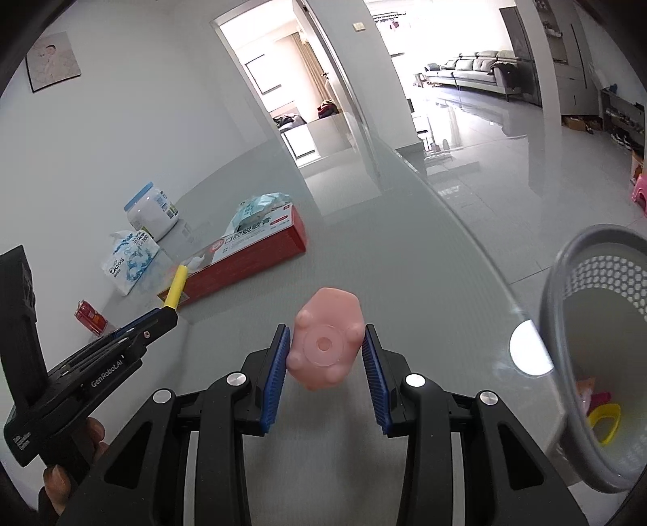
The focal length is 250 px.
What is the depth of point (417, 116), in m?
2.851
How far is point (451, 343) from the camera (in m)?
0.137
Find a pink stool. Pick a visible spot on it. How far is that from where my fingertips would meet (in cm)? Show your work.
Where the fingertips would meet: pixel (326, 344), depth ≈ 12.9 cm
Pink stool: pixel (328, 325), depth ≈ 10.8 cm
Forward = object depth - fingertip depth = 10.8 - 12.9 = -2.1 cm
Right of the fingertips ≈ 0.1 cm
Down from the fingertips ≈ -1.5 cm
Total distance = √(forward² + right² + down²) = √((-2.1)² + 0.1² + (-1.5)²) = 2.6 cm
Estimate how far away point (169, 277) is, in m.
0.292
